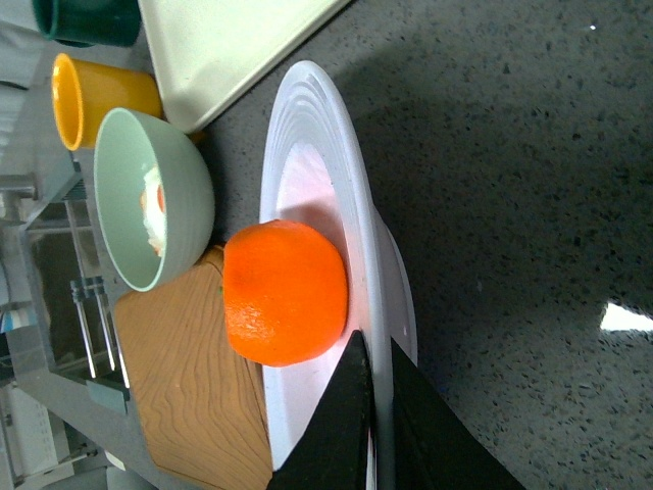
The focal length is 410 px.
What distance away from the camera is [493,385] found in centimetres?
17.5

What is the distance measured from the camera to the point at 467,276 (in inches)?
6.97

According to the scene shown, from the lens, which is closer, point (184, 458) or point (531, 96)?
point (531, 96)

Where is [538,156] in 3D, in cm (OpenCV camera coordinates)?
(7.8, -3.5, 15.0)

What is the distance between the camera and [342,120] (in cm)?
8.9

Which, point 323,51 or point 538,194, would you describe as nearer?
point 538,194

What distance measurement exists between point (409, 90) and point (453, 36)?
0.028m

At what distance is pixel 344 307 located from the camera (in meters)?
0.159

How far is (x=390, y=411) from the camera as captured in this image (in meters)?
0.075

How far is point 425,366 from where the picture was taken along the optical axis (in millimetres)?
199

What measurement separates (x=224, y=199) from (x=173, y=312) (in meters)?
0.142

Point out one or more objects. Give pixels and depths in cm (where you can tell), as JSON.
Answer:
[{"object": "plate", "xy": [327, 174]}, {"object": "orange", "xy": [287, 292], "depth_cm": 15.3}]

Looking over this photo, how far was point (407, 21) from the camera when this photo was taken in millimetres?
183

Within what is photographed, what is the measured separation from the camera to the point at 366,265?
0.081 meters

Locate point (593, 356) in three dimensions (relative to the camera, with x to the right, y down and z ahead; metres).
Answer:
(0.096, 0.039, 0.146)

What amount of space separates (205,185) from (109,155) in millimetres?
100

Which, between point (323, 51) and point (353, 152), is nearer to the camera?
point (353, 152)
